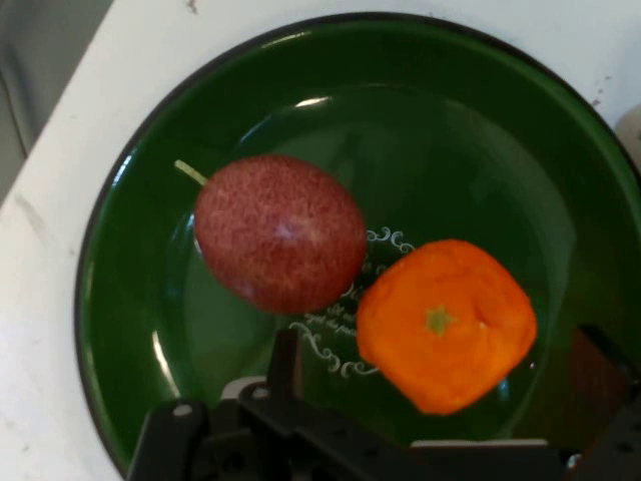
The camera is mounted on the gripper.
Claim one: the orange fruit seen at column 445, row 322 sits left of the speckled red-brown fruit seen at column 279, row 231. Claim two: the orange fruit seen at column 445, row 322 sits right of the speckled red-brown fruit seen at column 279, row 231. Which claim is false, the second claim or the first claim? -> The first claim
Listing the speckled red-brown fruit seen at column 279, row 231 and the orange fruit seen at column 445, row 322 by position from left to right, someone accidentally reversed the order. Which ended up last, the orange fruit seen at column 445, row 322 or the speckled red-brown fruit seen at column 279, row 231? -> The speckled red-brown fruit
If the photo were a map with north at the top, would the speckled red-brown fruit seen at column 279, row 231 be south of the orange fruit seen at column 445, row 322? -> No
